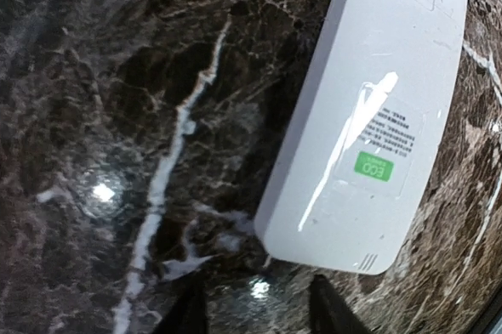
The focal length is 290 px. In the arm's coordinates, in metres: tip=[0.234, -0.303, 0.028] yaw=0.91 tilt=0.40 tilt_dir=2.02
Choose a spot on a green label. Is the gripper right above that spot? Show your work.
Green label: pixel (375, 167)
Going straight down, the gripper lands at: (254, 276)
Offset right in the image ≈ 0.036 m
Offset up in the image ≈ 0.043 m
Image right, in the arm's axes = (cos(yaw), sin(yaw)) = (cos(0.91), sin(0.91)) = (0.614, 0.790)
Image up, in the arm's axes = (-sin(yaw), cos(yaw)) = (-0.790, 0.614)
Move = offset right × image right + offset up × image up = 0.036 × (0.614, 0.790) + 0.043 × (-0.790, 0.614) = (-0.012, 0.055) m
Target = tip + move = (0.234, -0.303) + (-0.012, 0.055) = (0.222, -0.248) m
Distance to move = √((-0.012)² + 0.055²) = 0.056 m
Lined up (within 0.02 m)? 0.056 ≥ 0.02, so no
